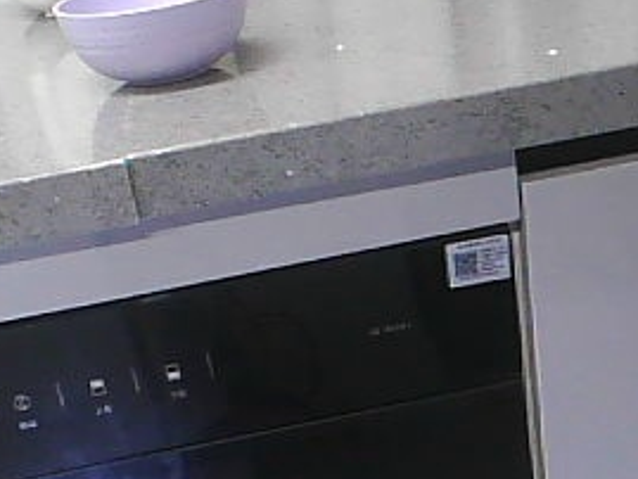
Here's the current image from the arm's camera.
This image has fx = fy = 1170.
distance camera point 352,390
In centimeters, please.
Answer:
About 74.2 centimeters.
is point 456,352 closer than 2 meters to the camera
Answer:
Yes.
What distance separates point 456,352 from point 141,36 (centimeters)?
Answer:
About 28.4 centimeters.
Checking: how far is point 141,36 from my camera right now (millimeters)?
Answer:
About 756 millimeters.
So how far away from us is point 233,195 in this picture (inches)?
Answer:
About 26.6 inches.
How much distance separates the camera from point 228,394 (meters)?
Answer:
About 0.734 meters.
